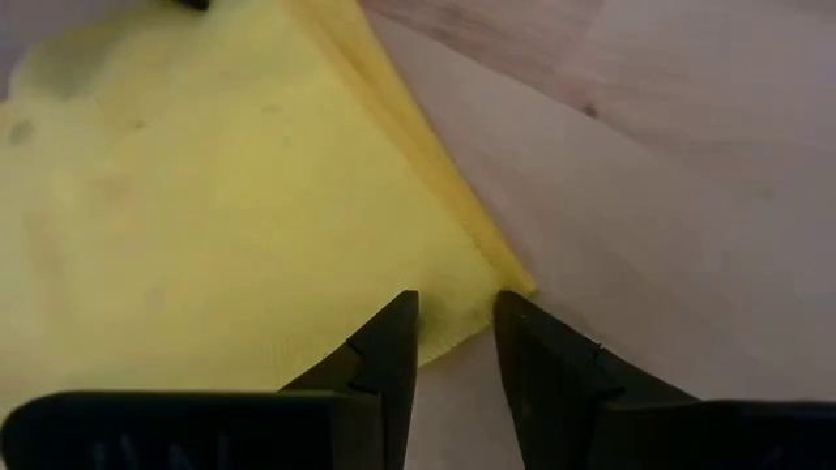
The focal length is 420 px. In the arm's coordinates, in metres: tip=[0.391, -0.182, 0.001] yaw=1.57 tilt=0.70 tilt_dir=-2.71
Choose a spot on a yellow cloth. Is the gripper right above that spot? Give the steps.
Yellow cloth: pixel (225, 219)
Spot straight below the gripper: (464, 314)
Offset right in the picture ≈ -0.080 m
Offset up in the picture ≈ 0.034 m
Picture right, in the arm's axes = (cos(yaw), sin(yaw)) = (cos(1.57), sin(1.57)) = (0.001, 1.000)
Picture up, in the arm's axes = (-sin(yaw), cos(yaw)) = (-1.000, 0.001)
Move = offset right × picture right + offset up × picture up = -0.080 × (0.001, 1.000) + 0.034 × (-1.000, 0.001) = (-0.034, -0.080) m
New position = tip + move = (0.391, -0.182) + (-0.034, -0.080) = (0.357, -0.262) m
Length of the move = √((-0.034)² + (-0.080)²) = 0.087 m
Lined up (within 0.02 m)? 0.087 ≥ 0.02, so no
